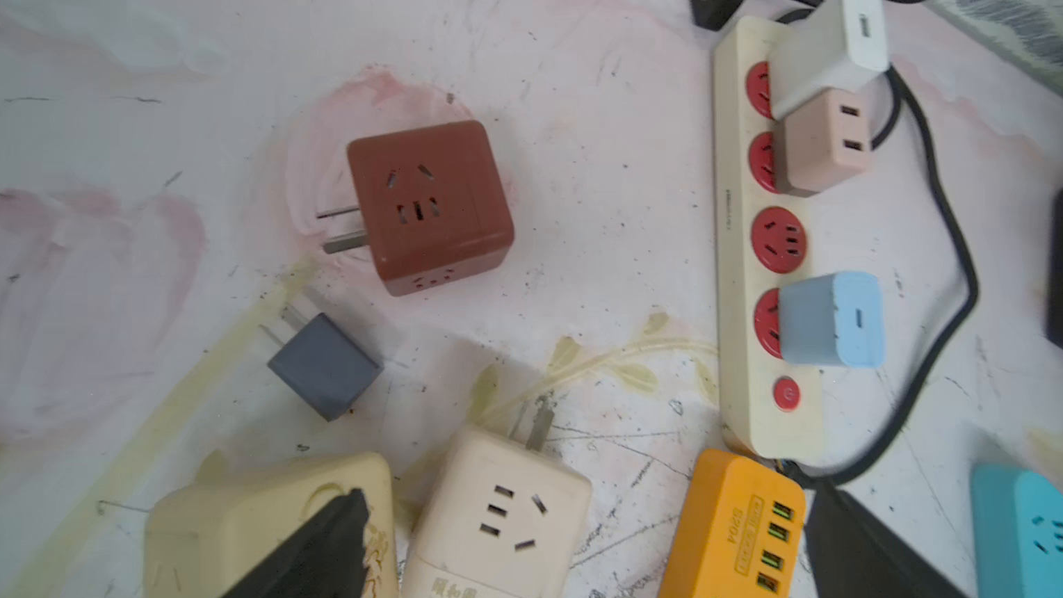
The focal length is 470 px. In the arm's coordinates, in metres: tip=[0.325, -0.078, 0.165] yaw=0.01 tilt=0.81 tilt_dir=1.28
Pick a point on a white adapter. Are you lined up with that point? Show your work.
White adapter: at (495, 543)
Spot straight below the gripper: (518, 468)
Gap right in the picture ≈ -0.008 m
Gap up in the picture ≈ -0.023 m
Picture right, in the arm's axes = (cos(yaw), sin(yaw)) = (cos(0.01), sin(0.01)) = (1.000, 0.010)
Picture up, in the arm's axes = (-sin(yaw), cos(yaw)) = (-0.010, 1.000)
Move = gap right · picture right + gap up · picture up = -0.008 · (1.000, 0.010) + (-0.023) · (-0.010, 1.000) = (-0.008, -0.023) m
Target = tip + move = (0.325, -0.078) + (-0.008, -0.023) = (0.317, -0.101) m
Distance to move = √((-0.008)² + (-0.023)²) = 0.024 m
Lined up (within 0.02 m)? 0.024 ≥ 0.02, so no
